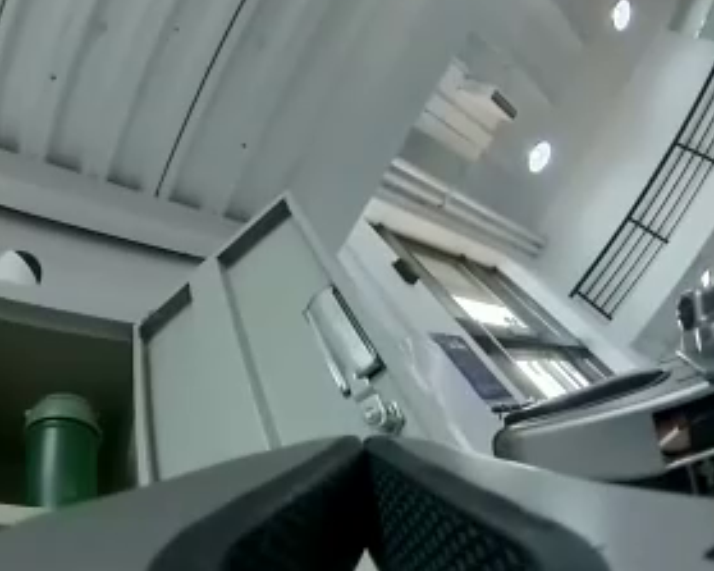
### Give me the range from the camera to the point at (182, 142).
The depth is 129.3 cm.

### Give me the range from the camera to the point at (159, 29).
The depth is 102.2 cm.

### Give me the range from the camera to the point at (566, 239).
The depth is 608.5 cm.

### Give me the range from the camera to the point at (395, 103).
The depth is 129.2 cm.

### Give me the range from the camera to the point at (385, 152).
The depth is 139.9 cm.

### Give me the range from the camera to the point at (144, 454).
The depth is 31.7 cm.

